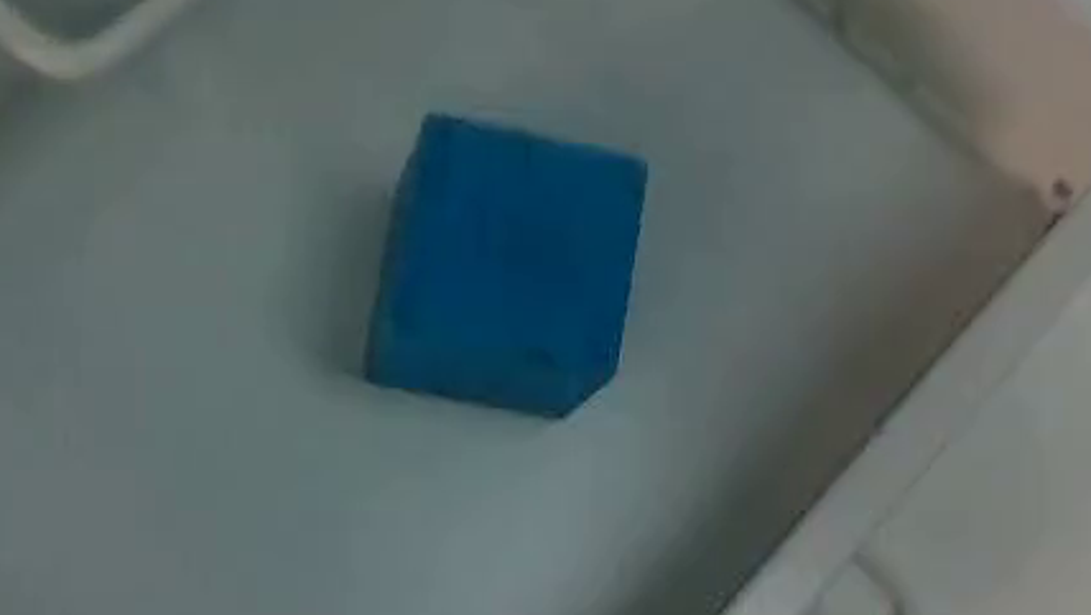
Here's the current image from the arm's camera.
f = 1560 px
Looking from the camera, where would a wedge on the blue block at column 503, row 299 stop it from drifting sideways into the white handle at column 44, row 54, right or left? Answer in JSON.
=> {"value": "left"}
If the blue block at column 503, row 299 and the white handle at column 44, row 54 are sorted by x with reverse=True, which ends up last, the white handle at column 44, row 54 or the blue block at column 503, row 299? Answer in JSON.
=> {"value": "the white handle"}
